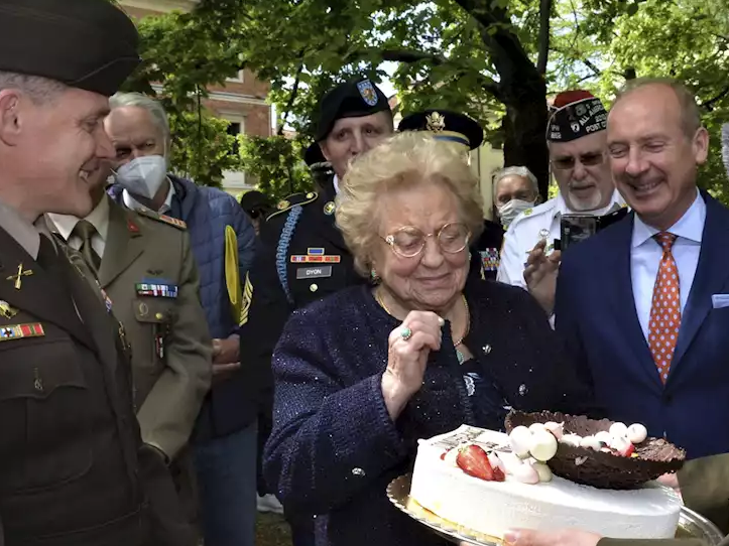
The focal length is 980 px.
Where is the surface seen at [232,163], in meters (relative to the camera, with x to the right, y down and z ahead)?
(-2.99, -2.48, 22.37)

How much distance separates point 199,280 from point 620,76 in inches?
783

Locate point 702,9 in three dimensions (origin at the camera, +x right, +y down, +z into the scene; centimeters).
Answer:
(568, -443, 1635)

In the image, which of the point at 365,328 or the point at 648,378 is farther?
the point at 648,378

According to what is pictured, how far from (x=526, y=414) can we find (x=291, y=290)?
2.27m

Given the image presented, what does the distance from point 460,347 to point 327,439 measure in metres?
0.57

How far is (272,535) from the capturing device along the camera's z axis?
305 inches

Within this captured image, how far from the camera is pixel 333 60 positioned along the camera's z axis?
10125 mm

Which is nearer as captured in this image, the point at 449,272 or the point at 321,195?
the point at 449,272

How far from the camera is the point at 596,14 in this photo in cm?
1588

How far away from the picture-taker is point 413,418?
2671 mm

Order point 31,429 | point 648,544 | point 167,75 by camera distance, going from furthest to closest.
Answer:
point 167,75, point 31,429, point 648,544

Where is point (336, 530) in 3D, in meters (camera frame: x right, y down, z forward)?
(-0.08, 0.70, 2.65)

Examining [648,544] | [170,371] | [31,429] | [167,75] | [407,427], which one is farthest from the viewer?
[167,75]

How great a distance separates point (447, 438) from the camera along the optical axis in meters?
2.37

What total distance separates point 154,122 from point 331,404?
295 centimetres

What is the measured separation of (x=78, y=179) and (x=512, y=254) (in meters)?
3.33

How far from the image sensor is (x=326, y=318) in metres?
2.83

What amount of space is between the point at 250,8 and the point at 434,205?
11.6 meters

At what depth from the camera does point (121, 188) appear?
16.1 feet

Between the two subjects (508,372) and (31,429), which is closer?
(31,429)

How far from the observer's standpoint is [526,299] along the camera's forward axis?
10.0 feet

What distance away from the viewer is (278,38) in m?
12.1
